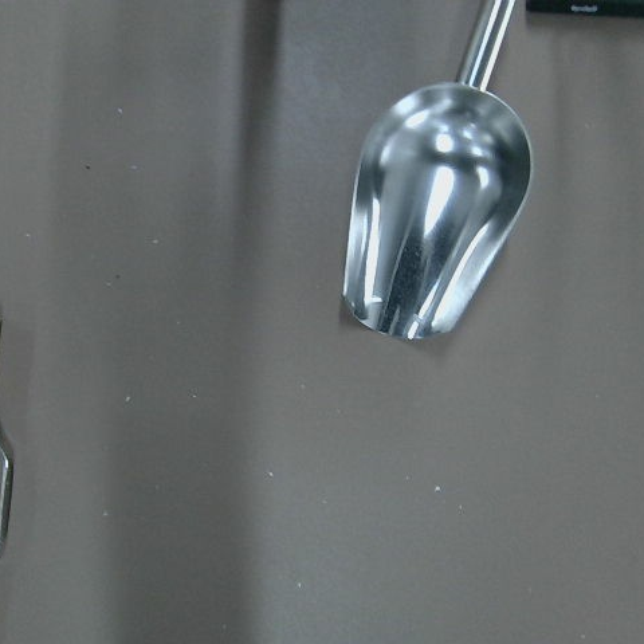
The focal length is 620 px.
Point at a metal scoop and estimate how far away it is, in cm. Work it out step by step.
Position in the image: (444, 171)
Endpoints: (364, 147), (528, 185)
Apparent span = sqrt((528 - 364)^2 + (185 - 147)^2) = 168 px
Real span ≈ 9.6 cm
Distance from the camera = focal length * real span / apparent span = 620 * 9.6 / 168 = 35.4 cm
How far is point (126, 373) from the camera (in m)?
0.401
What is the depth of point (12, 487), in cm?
40.0
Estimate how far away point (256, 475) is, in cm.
39.1
